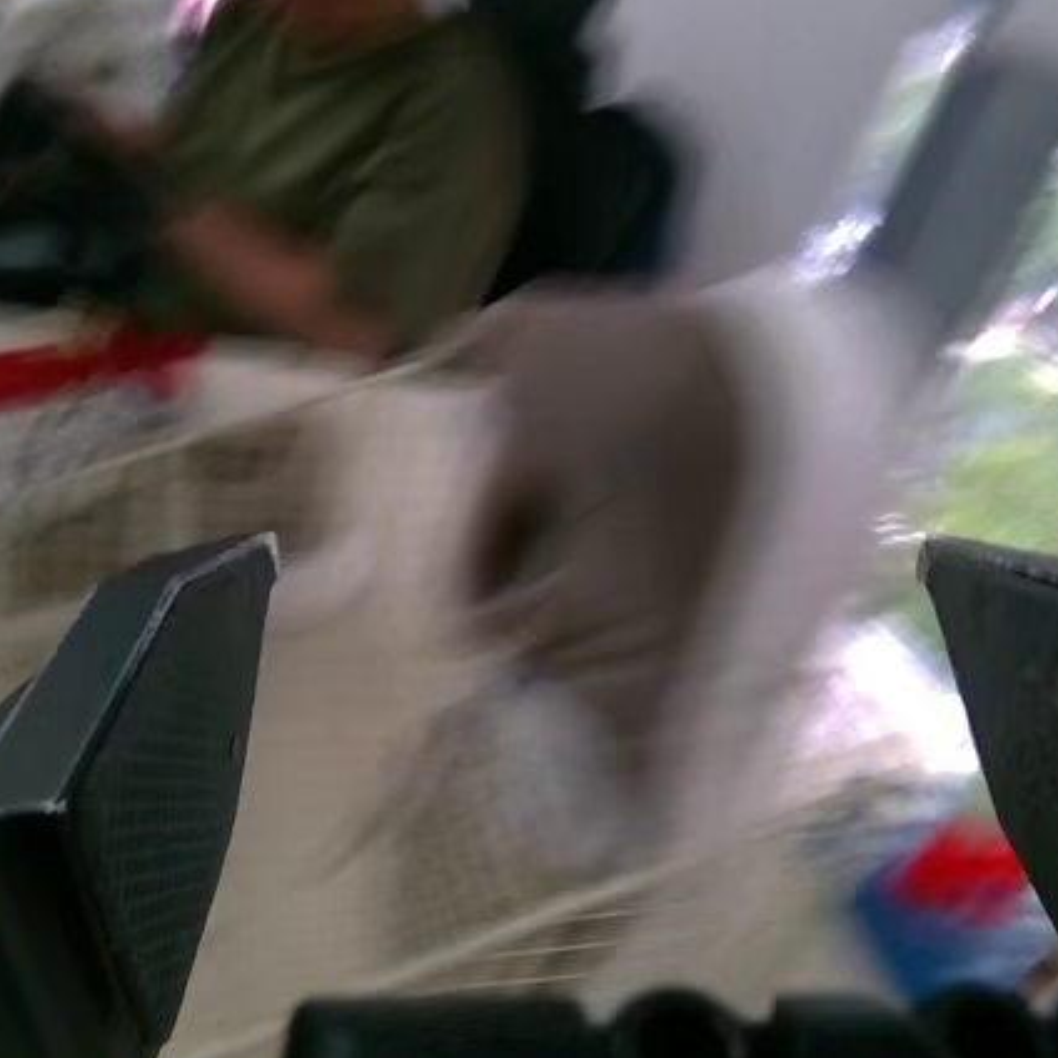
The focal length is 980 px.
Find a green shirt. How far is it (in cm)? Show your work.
Location: (378, 155)
Endpoints: (287, 237), (453, 18)
Size in pixels = √((453 − 287)² + (237 − 18)²) = 275 px
Real size ≈ 25.4 cm
Distance = focal length × real size / size in pixels = 980 × 25.4 / 275 = 90.5 cm
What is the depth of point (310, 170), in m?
0.922
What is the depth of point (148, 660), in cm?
7.0
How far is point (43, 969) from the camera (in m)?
0.063
